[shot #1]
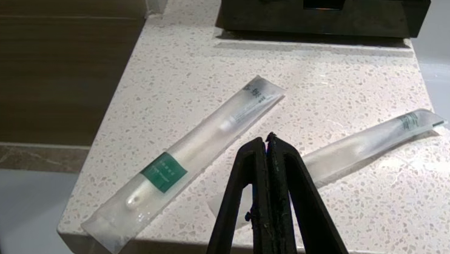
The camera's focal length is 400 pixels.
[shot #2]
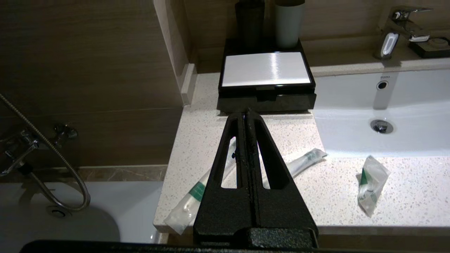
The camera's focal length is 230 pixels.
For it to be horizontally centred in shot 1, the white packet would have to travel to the right.
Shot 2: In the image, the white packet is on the right.
